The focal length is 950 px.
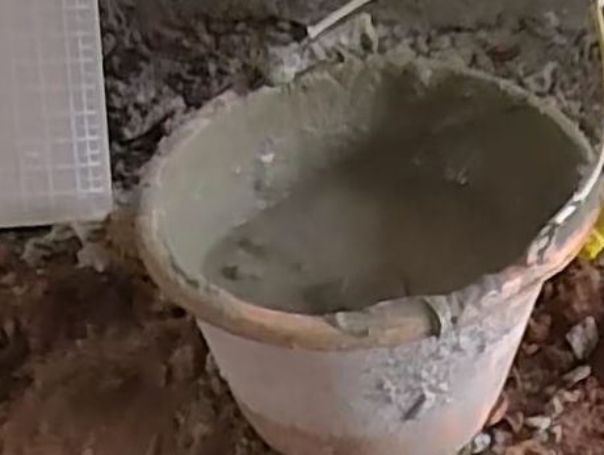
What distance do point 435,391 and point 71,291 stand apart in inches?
15.07

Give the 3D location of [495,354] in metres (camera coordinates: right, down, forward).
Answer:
(0.118, 0.077, 0.569)

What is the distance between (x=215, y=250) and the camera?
65.5 centimetres

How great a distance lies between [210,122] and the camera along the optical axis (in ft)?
2.045

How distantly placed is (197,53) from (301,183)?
494 millimetres

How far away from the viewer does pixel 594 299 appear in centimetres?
74.3

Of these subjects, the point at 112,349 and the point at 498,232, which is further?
the point at 112,349

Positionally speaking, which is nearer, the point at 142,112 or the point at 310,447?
the point at 310,447

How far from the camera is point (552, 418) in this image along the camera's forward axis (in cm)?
67.8

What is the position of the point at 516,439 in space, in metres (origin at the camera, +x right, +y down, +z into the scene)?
(0.156, 0.154, 0.677)

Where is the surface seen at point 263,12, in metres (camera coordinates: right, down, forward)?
(-0.045, -0.255, 1.139)

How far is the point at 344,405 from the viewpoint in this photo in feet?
1.805

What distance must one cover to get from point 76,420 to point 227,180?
192mm

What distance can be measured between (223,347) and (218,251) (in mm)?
127

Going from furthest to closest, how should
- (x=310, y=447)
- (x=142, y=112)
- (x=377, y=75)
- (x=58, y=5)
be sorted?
(x=142, y=112), (x=58, y=5), (x=377, y=75), (x=310, y=447)

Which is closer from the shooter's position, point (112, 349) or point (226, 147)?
point (226, 147)

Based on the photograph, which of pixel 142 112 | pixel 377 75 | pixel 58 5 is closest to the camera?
pixel 377 75

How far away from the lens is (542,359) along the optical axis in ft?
2.400

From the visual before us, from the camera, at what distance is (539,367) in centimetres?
72.8

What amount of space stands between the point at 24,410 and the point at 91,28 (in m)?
0.402

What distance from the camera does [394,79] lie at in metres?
0.675

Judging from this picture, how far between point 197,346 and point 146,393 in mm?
54

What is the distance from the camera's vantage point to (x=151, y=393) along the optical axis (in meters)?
0.677
